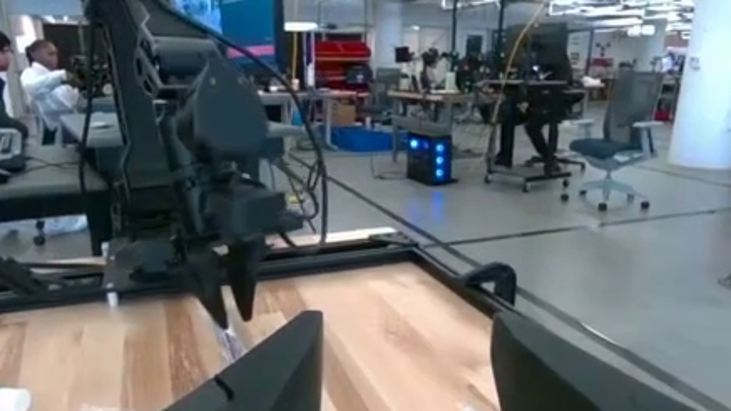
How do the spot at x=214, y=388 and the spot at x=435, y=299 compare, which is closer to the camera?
The spot at x=214, y=388
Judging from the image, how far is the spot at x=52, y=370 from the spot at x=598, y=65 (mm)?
6115mm
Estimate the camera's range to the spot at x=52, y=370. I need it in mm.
506mm
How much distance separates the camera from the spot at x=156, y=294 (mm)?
678mm
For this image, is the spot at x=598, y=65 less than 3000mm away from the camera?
No
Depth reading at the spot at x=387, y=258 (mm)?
810mm
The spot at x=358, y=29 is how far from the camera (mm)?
5697mm
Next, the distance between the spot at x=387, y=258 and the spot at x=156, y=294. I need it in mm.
327mm
